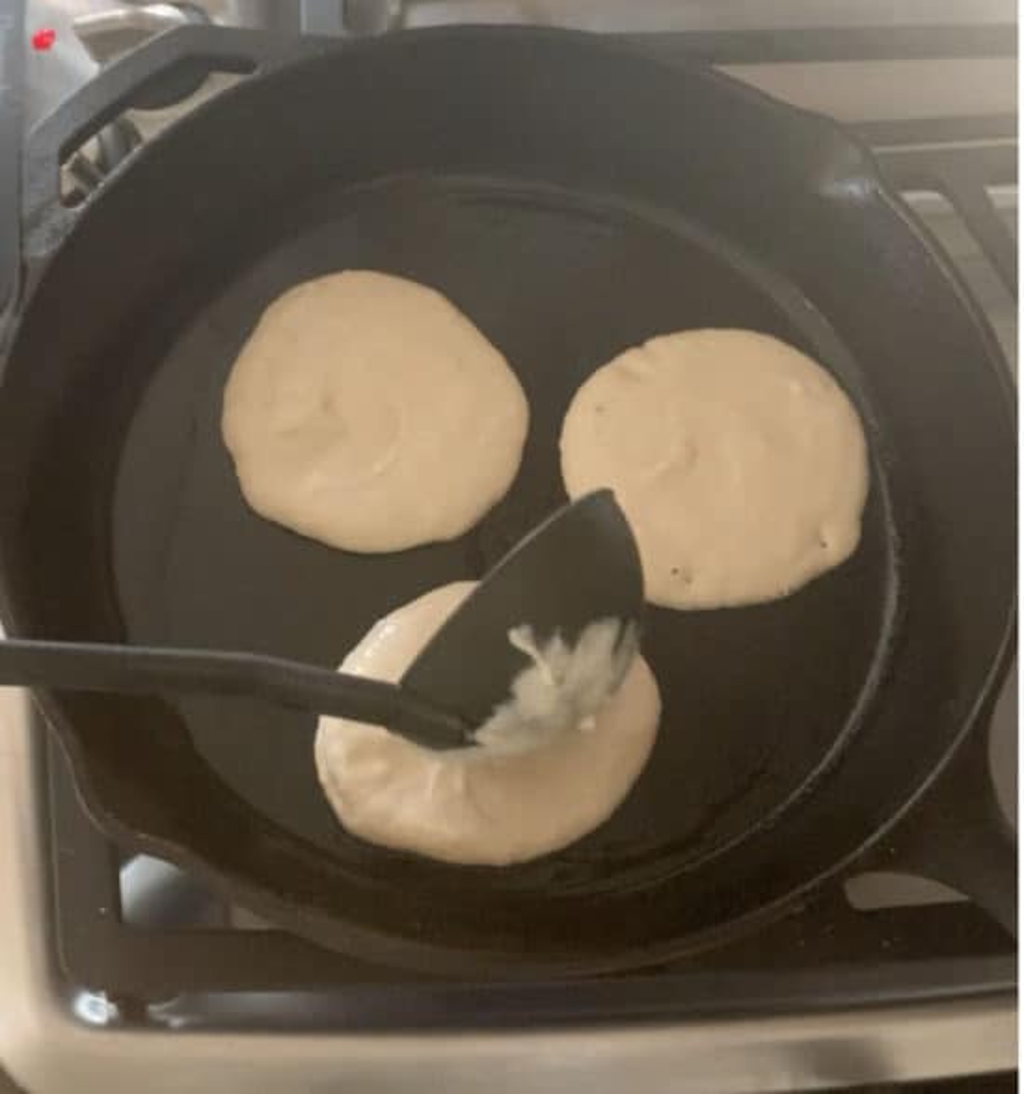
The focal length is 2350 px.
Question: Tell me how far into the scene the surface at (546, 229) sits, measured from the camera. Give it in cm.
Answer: about 77.4 cm

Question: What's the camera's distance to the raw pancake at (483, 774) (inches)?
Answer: about 27.1 in

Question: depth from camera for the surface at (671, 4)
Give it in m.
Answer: about 0.738 m

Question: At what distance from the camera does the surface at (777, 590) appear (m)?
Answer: about 0.734 m

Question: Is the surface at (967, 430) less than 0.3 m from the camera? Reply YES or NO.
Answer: NO

